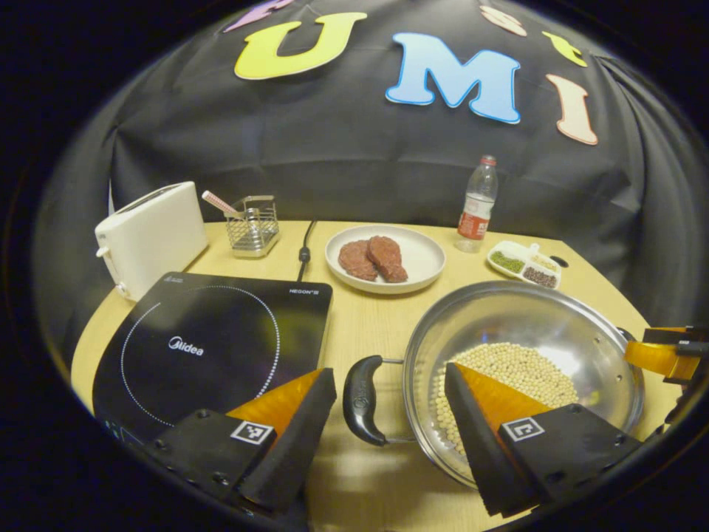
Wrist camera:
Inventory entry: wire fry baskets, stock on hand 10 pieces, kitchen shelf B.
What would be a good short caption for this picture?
Robot gripper at a cooking table
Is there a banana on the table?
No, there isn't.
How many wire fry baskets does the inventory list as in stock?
10 pieces
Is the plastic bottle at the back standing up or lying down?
Standing upright
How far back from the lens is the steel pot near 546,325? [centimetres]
approx. 22.2 cm
